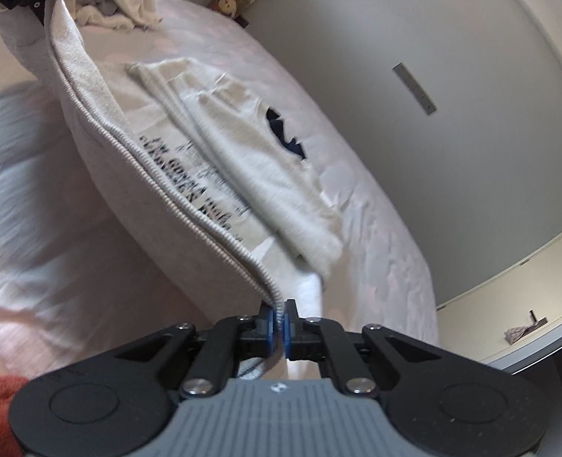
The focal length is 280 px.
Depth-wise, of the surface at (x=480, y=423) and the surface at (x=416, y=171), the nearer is the surface at (x=480, y=423).
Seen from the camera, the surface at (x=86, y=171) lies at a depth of 22.7 centimetres.
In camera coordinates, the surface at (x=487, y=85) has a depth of 139.6 centimetres.
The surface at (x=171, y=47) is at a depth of 50.3 centimetres.
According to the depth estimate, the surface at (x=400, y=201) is 198.2 centimetres from the camera.
